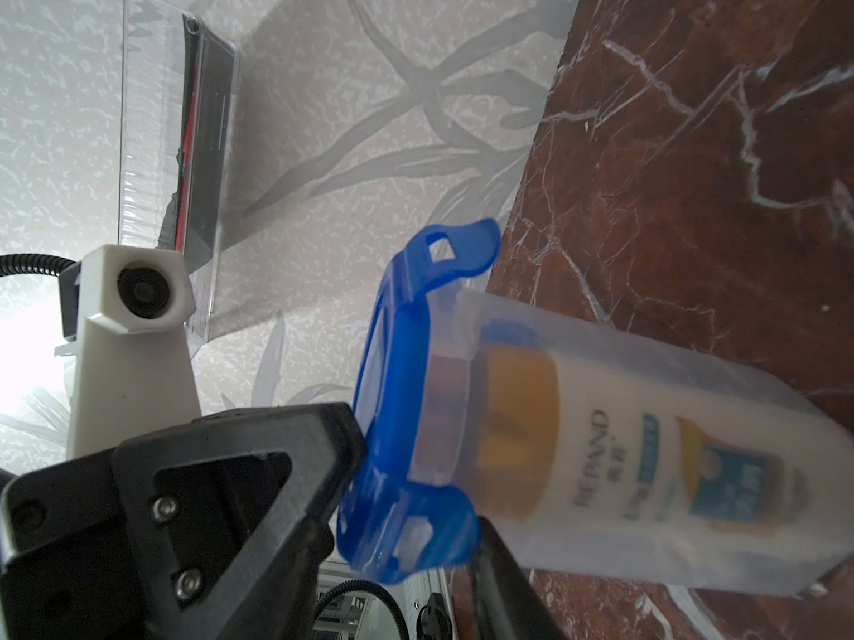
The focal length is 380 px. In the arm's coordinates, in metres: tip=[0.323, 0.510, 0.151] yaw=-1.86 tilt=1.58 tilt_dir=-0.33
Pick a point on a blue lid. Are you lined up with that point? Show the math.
Blue lid: pixel (404, 524)
Spot straight below the gripper: (392, 530)
Error right in the picture ≈ 0.010 m
Error up in the picture ≈ -0.005 m
Picture right, in the arm's axes = (cos(yaw), sin(yaw)) = (cos(-1.86), sin(-1.86)) = (-0.285, -0.958)
Picture up, in the arm's axes = (-sin(yaw), cos(yaw)) = (0.958, -0.285)
Move = error right * picture right + error up * picture up = 0.010 * (-0.285, -0.958) + (-0.005) * (0.958, -0.285) = (-0.008, -0.008) m
Target = tip + move = (0.323, 0.510) + (-0.008, -0.008) = (0.315, 0.502) m
Distance to move = sqrt((-0.008)^2 + (-0.008)^2) = 0.011 m
Lined up (within 0.02 m)? 0.011 < 0.02, so yes
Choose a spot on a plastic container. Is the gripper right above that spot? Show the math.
Plastic container: pixel (638, 457)
Spot straight below the gripper: (392, 530)
Error right in the picture ≈ 0.030 m
Error up in the picture ≈ 0.008 m
Picture right, in the arm's axes = (cos(yaw), sin(yaw)) = (cos(-1.86), sin(-1.86)) = (-0.285, -0.958)
Picture up, in the arm's axes = (-sin(yaw), cos(yaw)) = (0.958, -0.285)
Move = error right * picture right + error up * picture up = 0.030 * (-0.285, -0.958) + 0.008 * (0.958, -0.285) = (-0.001, -0.031) m
Target = tip + move = (0.323, 0.510) + (-0.001, -0.031) = (0.322, 0.479) m
Distance to move = sqrt((-0.001)^2 + (-0.031)^2) = 0.031 m
Lined up (within 0.02 m)? 0.031 >= 0.02, so no
